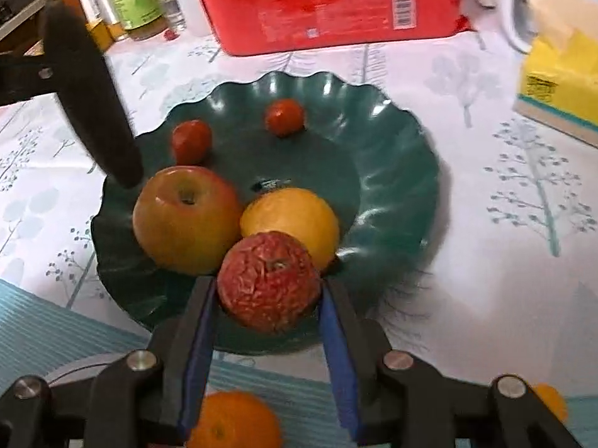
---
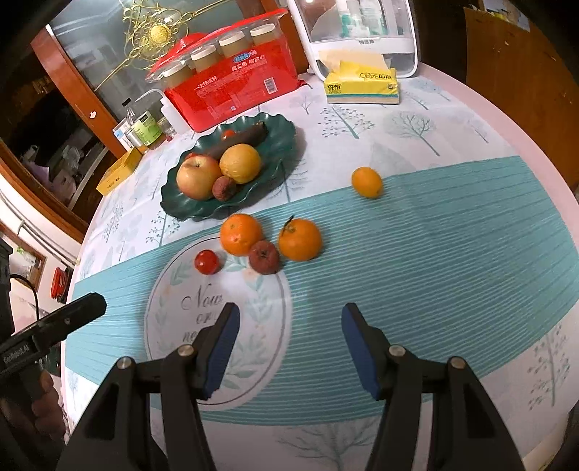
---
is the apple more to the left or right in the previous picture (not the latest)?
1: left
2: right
1
